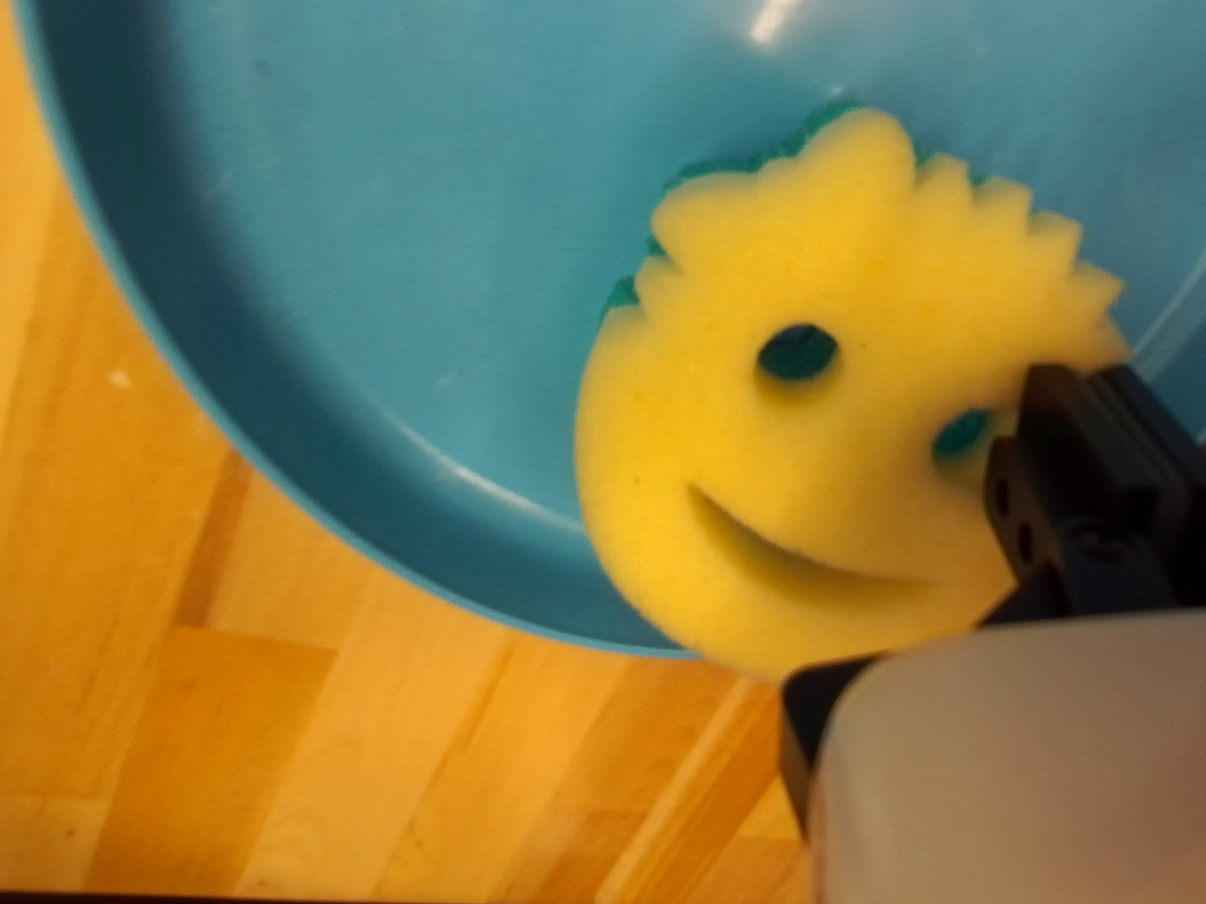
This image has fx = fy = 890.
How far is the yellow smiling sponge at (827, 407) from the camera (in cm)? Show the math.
Physical span ≈ 9.8 cm
Opposite edges: (705, 655), (952, 158)
Span in pixels = √((952 - 705)² + (655 - 158)²) = 555 px
Distance from the camera = focal length × physical span / span in pixels = 890 × 9.8 / 555 = 15.7 cm
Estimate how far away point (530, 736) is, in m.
0.241
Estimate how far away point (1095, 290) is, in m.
0.147
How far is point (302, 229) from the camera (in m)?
0.154
